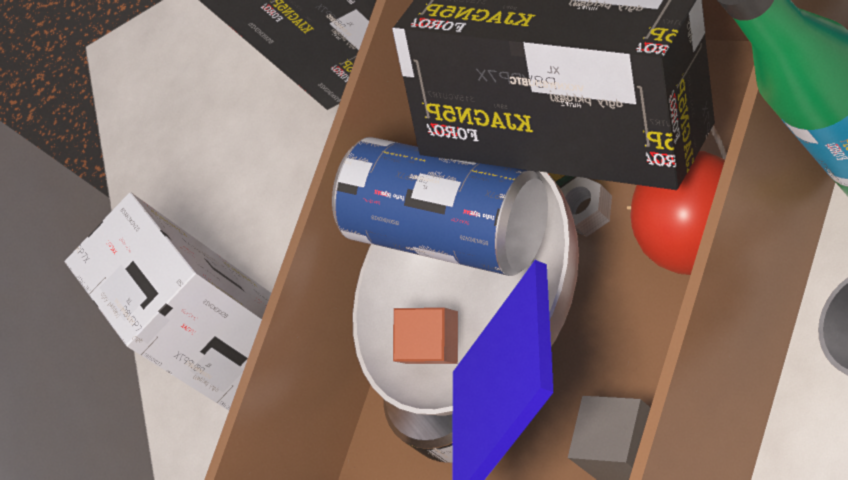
measured distance the box at (560, 85) to the spot at (49, 225) = 69 cm
the box at (560, 85) depth estimate = 132 cm
lens-to-spot at (635, 293) distance = 144 cm
the can at (440, 206) depth (from camera) = 138 cm
depth of the tile at (502, 378) = 130 cm
closer: the spot at (146, 467) or the cube at (425, 336) = The cube at (425, 336)
farther of the spot at (49, 225) and the spot at (352, 458) = The spot at (49, 225)
the spot at (202, 306) camera range = 143 cm
